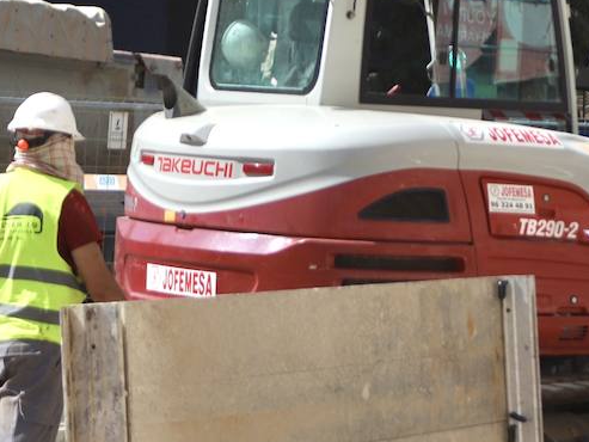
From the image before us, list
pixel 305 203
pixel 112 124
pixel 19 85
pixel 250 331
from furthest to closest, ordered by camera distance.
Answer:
pixel 19 85 > pixel 112 124 > pixel 305 203 > pixel 250 331

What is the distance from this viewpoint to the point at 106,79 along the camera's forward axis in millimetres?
23025

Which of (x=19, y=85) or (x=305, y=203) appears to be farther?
(x=19, y=85)

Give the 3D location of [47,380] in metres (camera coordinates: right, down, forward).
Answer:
(-0.91, 0.59, 7.43)

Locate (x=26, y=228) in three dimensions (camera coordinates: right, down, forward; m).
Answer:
(-1.00, 0.03, 7.52)

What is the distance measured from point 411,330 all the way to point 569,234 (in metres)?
3.63

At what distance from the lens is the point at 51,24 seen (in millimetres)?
21663

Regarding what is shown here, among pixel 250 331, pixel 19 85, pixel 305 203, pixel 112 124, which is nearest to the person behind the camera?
pixel 250 331

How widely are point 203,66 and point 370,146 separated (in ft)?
5.21

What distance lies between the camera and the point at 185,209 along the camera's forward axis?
951 cm

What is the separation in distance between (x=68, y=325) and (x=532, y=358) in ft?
6.21

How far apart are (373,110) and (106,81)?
13787 mm

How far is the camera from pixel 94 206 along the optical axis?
2122cm

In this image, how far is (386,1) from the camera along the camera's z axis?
9545mm

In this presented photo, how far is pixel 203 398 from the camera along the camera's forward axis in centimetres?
520

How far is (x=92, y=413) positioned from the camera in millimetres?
4956

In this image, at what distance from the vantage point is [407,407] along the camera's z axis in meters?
5.88

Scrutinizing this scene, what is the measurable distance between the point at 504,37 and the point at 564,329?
1.49m

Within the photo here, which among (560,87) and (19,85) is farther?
(19,85)

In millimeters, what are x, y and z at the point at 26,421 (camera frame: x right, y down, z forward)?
(-977, 731, 7381)

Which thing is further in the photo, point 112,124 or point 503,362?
point 112,124

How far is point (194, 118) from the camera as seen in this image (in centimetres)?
970

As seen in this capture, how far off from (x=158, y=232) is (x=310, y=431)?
4284mm
